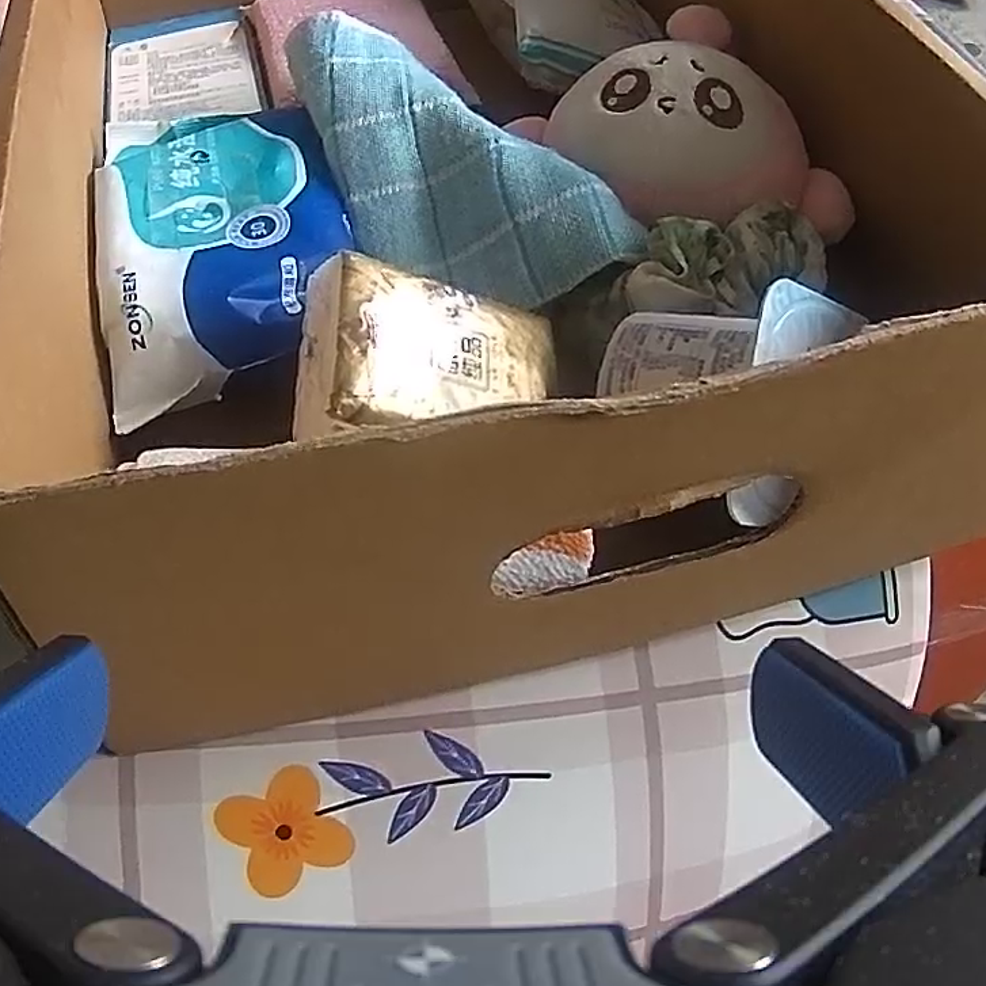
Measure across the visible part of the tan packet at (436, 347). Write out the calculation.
True size ≈ 7.9 cm
Edge pixels: (301, 347), (554, 347)
Apparent size = 554 - 301 = 253 px
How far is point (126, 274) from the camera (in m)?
0.314
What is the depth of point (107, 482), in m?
0.176
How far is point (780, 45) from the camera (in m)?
0.363
